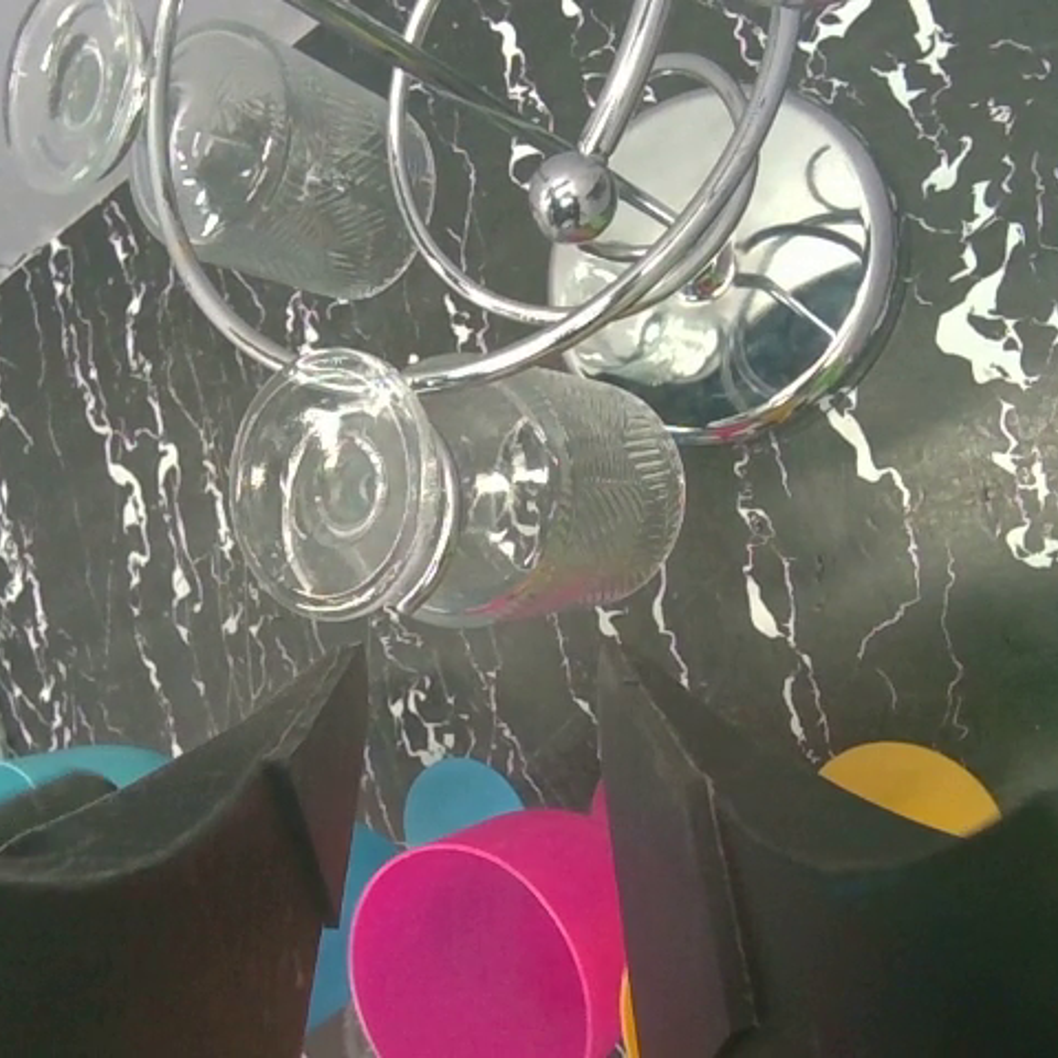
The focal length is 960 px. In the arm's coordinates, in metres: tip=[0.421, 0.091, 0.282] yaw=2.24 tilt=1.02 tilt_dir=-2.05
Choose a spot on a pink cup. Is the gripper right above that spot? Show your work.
Pink cup: pixel (488, 913)
Spot straight below the gripper: (845, 593)
Error right in the image ≈ -0.090 m
Error up in the image ≈ -0.105 m
Image right, in the arm's axes = (cos(yaw), sin(yaw)) = (cos(2.24), sin(2.24)) = (-0.620, 0.784)
Image up, in the arm's axes = (-sin(yaw), cos(yaw)) = (-0.784, -0.620)
Move = error right × image right + error up × image up = -0.090 × (-0.620, 0.784) + (-0.105) × (-0.784, -0.620) = (0.138, -0.005) m
Goal = tip + move = (0.421, 0.091) + (0.138, -0.005) = (0.559, 0.086) m
Distance to move = √(0.138² + (-0.005)²) = 0.138 m
Lined up (within 0.02 m)? 0.138 ≥ 0.02, so no
